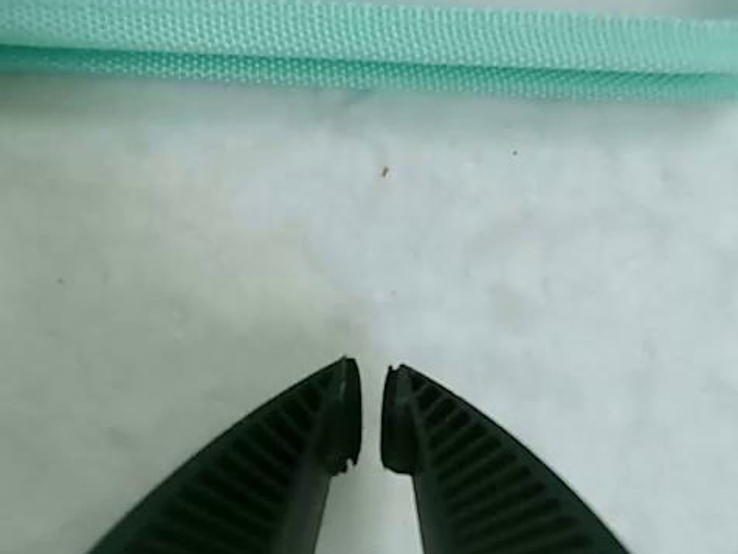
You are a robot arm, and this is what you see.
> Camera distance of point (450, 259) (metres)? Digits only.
0.153
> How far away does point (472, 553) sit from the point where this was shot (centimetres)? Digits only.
8.7
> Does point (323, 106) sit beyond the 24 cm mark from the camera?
no
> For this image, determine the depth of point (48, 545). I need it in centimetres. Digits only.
14.7
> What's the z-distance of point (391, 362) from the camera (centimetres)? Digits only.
15.0
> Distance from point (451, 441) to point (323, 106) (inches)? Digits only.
3.4
